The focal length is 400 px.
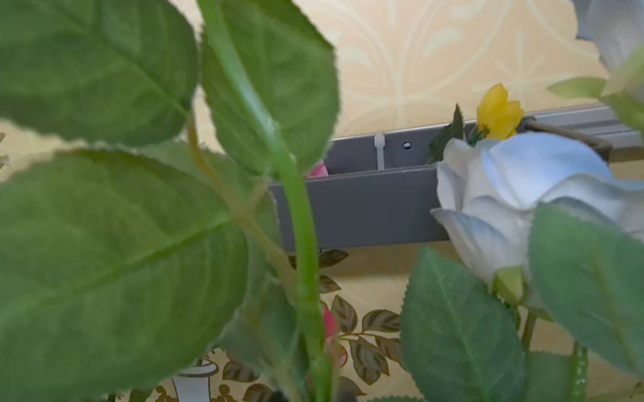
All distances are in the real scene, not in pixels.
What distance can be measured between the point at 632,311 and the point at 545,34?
0.264 m

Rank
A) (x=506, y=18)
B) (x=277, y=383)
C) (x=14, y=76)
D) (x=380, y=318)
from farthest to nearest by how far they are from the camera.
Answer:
(x=380, y=318) → (x=506, y=18) → (x=277, y=383) → (x=14, y=76)

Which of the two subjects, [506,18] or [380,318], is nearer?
[506,18]

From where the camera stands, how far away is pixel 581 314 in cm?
11.9

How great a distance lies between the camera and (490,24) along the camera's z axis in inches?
12.53

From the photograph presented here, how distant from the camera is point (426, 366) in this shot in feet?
0.495

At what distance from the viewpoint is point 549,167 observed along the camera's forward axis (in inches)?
5.24

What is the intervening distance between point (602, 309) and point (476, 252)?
3.9 cm

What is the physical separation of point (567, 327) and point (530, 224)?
29mm

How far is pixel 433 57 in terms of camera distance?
1.085 feet

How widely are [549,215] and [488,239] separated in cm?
2.5

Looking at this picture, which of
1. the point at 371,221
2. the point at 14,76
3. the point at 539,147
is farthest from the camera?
the point at 371,221

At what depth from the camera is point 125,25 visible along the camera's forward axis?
60mm

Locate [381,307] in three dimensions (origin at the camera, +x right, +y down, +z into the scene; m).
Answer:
(0.056, 0.093, 0.390)

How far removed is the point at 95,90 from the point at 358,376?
0.400 metres

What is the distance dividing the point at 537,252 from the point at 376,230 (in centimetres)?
8.7

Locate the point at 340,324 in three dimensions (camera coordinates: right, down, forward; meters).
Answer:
(0.018, 0.111, 0.401)

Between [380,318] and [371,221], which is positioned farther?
[380,318]

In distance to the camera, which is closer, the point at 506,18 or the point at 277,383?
the point at 277,383

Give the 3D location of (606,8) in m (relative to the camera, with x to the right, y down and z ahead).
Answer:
(0.082, -0.053, 0.119)

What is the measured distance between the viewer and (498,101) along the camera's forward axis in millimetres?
235

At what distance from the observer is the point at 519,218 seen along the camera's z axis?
13.1 centimetres

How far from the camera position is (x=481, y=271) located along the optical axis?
0.150 metres
